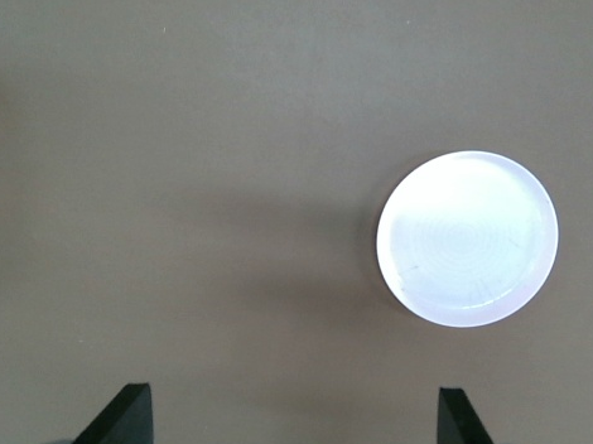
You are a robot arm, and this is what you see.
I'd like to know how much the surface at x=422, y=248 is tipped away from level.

2 degrees.

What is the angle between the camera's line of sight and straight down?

12 degrees.

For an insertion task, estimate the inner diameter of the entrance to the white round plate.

17 cm.

